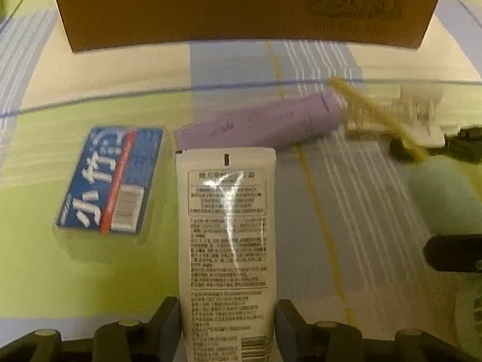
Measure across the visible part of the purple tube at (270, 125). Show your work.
Physical size ≈ 12.0 cm
Endpoints: (176, 145), (343, 111)
Size in the image = √((343 − 176)² + (145 − 111)²) = 170 px
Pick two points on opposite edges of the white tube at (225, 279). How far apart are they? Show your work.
Physical size ≈ 3.9 cm
Endpoints: (180, 280), (275, 279)
Size in the image = √((275 − 180)² + (280 − 279)²) = 95 px
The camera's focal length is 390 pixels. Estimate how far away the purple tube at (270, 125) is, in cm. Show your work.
Depth = focal length × physical size ÷ size in the image = 390 × 12.0 ÷ 170 = 27.5 cm
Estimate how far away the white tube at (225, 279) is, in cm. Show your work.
Depth = focal length × physical size ÷ size in the image = 390 × 3.9 ÷ 95 = 16.0 cm
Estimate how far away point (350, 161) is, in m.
0.259
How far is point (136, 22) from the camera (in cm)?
29.7
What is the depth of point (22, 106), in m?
0.284
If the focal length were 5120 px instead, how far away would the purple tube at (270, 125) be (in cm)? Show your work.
Depth = focal length × physical size ÷ size in the image = 5120 × 12.0 ÷ 170 = 361.4 cm
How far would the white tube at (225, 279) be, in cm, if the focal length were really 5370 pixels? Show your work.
Depth = focal length × physical size ÷ size in the image = 5370 × 3.9 ÷ 95 = 220.5 cm
